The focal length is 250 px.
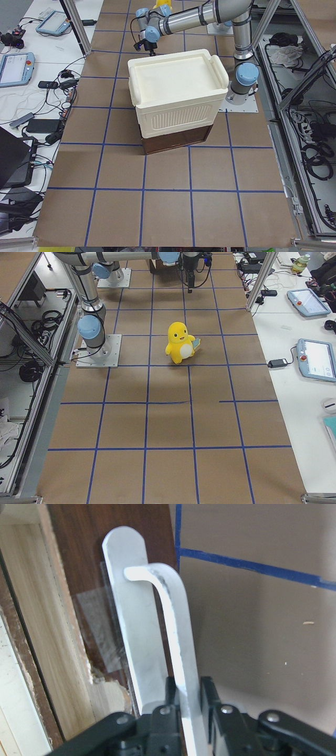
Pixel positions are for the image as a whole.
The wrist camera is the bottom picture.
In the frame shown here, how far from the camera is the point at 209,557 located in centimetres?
29.0

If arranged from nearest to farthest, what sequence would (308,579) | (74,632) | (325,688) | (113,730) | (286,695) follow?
(113,730) < (74,632) < (308,579) < (325,688) < (286,695)

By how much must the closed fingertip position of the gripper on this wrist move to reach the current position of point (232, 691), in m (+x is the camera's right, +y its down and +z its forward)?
(0.071, 0.047, 0.177)

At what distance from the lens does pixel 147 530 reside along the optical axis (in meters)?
0.147

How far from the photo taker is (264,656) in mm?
281

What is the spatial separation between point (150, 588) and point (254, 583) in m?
0.156

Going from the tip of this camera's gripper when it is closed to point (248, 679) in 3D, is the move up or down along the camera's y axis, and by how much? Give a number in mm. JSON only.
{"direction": "down", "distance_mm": 24}

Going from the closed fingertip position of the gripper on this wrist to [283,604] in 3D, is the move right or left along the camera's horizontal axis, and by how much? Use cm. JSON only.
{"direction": "right", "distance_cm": 10.0}

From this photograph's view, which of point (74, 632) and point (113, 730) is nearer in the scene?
point (113, 730)

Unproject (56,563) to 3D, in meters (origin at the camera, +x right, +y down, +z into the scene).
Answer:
(-0.060, -0.034, 0.126)

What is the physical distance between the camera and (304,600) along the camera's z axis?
230 mm

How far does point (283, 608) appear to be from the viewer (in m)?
0.246

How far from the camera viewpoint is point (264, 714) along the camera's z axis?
0.107 metres

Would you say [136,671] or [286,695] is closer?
[136,671]

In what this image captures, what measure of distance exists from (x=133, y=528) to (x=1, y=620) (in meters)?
0.171

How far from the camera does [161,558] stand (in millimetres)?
157

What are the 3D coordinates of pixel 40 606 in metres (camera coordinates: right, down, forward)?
(-0.131, -0.022, 0.244)

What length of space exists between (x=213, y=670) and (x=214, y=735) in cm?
23.8

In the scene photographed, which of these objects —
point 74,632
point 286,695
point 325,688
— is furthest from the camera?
point 286,695

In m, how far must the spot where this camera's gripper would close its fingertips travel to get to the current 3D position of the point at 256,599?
0.150

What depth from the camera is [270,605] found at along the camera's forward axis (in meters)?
0.256

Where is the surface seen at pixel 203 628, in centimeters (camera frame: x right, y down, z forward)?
(4.3, -0.1, 33.4)

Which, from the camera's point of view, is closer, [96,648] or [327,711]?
[96,648]

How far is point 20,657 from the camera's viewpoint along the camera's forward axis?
239mm

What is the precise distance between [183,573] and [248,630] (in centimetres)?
11.4

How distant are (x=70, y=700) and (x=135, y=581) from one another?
0.201 metres

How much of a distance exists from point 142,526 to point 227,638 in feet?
0.664
